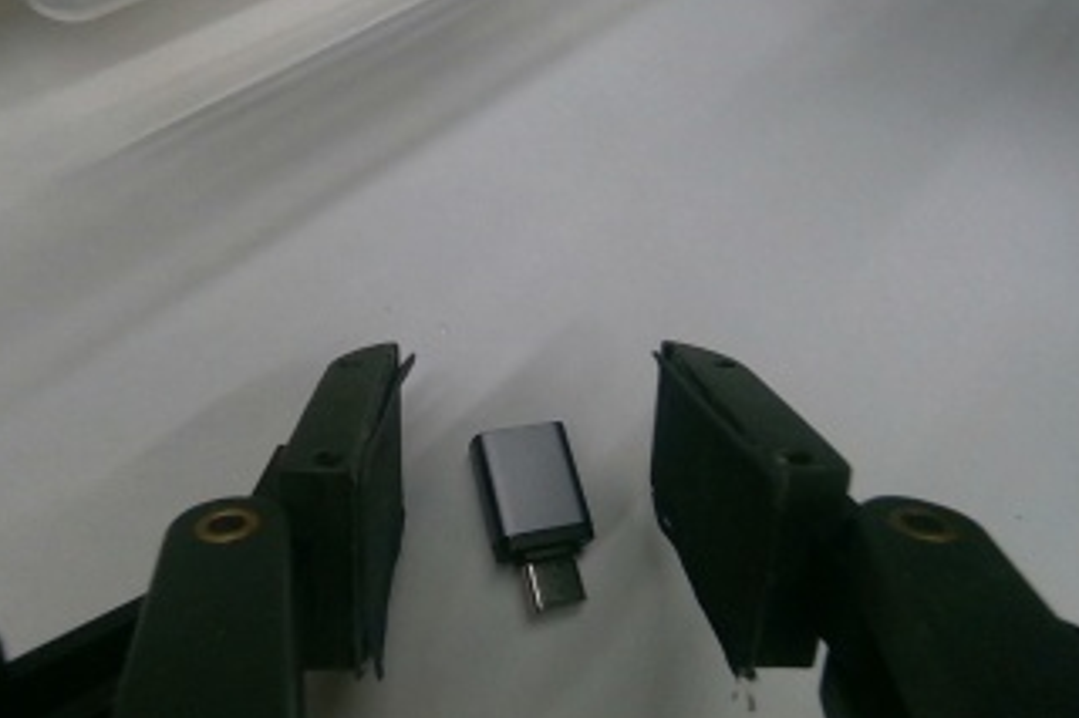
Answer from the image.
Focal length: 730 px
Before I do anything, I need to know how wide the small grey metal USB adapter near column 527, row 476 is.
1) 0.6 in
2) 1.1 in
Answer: 1) 0.6 in
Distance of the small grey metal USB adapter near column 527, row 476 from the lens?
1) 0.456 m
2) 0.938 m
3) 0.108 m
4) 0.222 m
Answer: 3) 0.108 m
